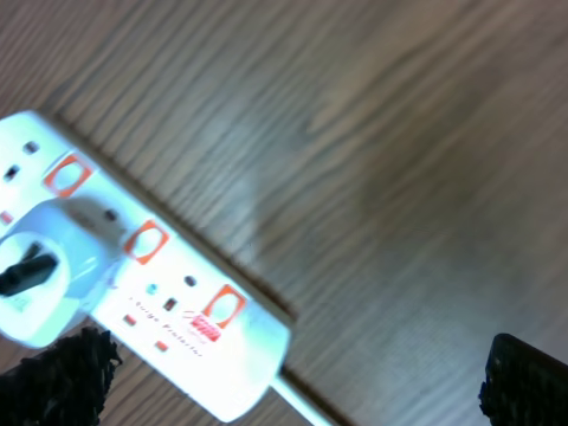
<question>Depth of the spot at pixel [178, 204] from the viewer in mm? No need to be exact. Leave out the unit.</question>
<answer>227</answer>
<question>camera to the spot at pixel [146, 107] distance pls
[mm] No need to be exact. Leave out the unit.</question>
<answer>221</answer>
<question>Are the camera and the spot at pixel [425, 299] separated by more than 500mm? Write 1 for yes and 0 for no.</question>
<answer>0</answer>
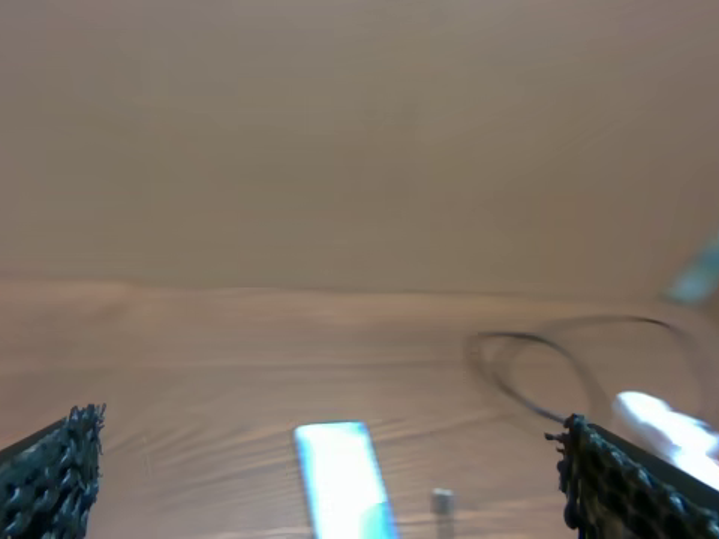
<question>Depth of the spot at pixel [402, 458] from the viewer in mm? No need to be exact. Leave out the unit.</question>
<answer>564</answer>
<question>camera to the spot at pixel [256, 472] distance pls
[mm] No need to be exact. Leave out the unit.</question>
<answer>504</answer>
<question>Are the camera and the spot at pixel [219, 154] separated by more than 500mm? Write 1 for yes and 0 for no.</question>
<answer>1</answer>
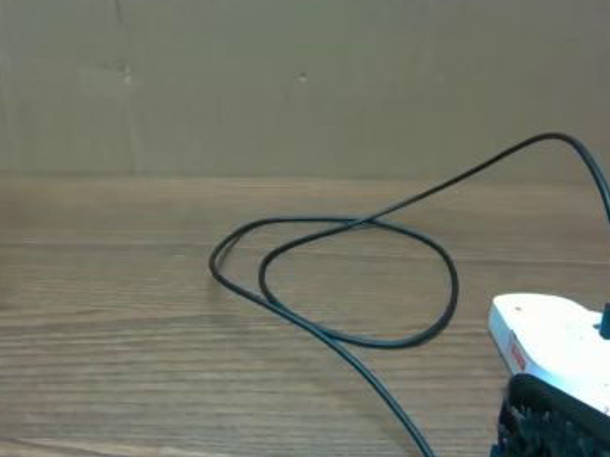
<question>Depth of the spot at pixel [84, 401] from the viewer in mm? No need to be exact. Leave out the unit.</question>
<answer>328</answer>
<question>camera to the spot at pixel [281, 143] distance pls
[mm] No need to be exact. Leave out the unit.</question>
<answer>608</answer>
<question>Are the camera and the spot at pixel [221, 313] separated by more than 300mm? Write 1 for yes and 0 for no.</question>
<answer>1</answer>
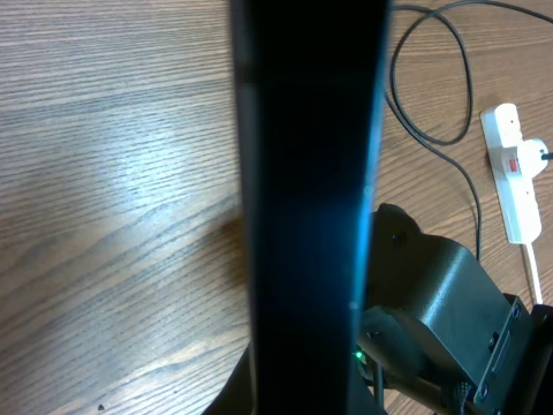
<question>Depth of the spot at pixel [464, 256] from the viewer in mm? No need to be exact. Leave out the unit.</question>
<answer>135</answer>
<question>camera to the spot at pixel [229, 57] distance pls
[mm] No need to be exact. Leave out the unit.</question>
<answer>344</answer>
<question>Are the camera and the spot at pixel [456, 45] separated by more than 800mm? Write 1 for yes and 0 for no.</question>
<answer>0</answer>
